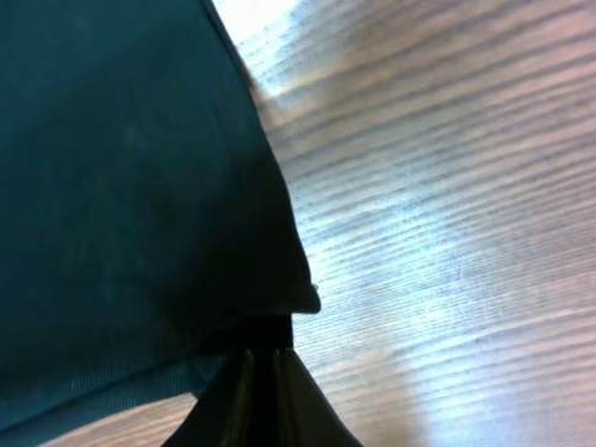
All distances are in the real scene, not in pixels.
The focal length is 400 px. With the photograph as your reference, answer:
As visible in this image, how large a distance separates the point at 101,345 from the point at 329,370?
0.496 feet

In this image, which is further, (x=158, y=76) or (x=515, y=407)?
(x=515, y=407)

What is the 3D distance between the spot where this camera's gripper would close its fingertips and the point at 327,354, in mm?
163

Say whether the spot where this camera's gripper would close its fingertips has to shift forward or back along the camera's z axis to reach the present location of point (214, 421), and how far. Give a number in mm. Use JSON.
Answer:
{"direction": "back", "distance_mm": 35}

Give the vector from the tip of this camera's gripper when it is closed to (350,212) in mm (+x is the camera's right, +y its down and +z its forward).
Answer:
(34, -40, 102)

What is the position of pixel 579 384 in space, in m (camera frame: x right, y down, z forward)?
(0.162, 0.093, 0.247)

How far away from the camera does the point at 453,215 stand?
19.4 cm

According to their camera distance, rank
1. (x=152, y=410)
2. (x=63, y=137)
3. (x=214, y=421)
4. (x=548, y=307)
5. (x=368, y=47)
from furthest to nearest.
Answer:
(x=152, y=410)
(x=548, y=307)
(x=63, y=137)
(x=368, y=47)
(x=214, y=421)

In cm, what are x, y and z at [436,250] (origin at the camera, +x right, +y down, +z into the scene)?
(6.7, 1.3, 20.4)

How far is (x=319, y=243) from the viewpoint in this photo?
0.678 ft

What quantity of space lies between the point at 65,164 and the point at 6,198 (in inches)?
1.76

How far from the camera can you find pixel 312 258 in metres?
0.212

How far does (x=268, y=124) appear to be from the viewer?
17.5 cm

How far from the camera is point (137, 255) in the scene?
21.6cm

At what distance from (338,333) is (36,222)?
0.180 m

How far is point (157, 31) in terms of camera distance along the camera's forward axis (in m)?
0.155

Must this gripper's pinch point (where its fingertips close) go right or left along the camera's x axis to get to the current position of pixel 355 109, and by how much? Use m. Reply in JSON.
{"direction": "right", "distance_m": 0.032}

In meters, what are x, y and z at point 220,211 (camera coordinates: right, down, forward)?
(-0.039, -0.006, 0.197)

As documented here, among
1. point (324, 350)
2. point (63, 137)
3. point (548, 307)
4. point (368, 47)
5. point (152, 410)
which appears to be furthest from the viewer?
point (152, 410)

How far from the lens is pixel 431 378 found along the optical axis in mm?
254

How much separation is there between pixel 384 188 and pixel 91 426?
0.304 m

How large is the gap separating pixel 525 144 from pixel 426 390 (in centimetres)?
16.2

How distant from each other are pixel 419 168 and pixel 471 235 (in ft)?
0.147

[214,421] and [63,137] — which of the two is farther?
[63,137]

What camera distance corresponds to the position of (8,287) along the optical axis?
0.763ft

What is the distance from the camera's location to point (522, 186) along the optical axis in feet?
0.606

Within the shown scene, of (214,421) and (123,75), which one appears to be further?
(123,75)
